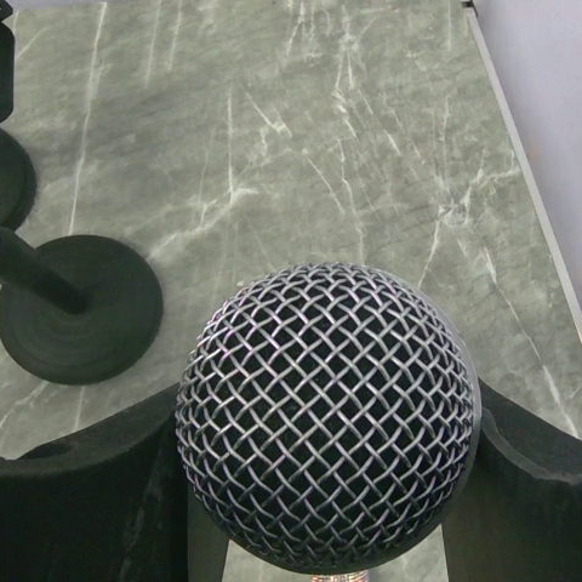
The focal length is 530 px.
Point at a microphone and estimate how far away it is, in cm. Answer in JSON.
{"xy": [330, 409], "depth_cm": 7.7}
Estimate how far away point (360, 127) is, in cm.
46.1
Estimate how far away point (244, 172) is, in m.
0.432
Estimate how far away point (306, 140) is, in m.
0.449
